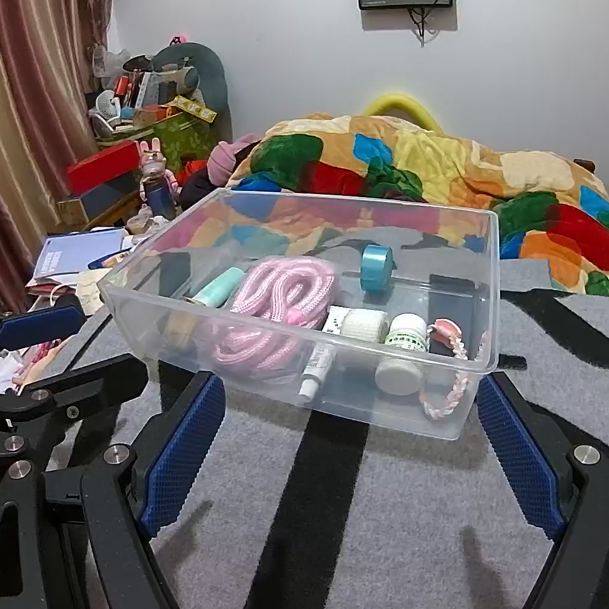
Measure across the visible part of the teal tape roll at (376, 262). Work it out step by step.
Real size ≈ 3.7 cm
Edges: (376, 245), (376, 292)
Apparent size = 292 − 245 = 47 px
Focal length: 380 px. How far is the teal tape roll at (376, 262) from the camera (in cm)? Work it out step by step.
Distance from the camera = focal length × real size ÷ apparent size = 380 × 3.7 ÷ 47 = 29.9 cm
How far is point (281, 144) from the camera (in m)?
0.765
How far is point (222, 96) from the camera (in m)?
1.607
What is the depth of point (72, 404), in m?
0.097
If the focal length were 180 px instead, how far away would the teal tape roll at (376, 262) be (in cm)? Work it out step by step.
Distance from the camera = focal length × real size ÷ apparent size = 180 × 3.7 ÷ 47 = 14.2 cm
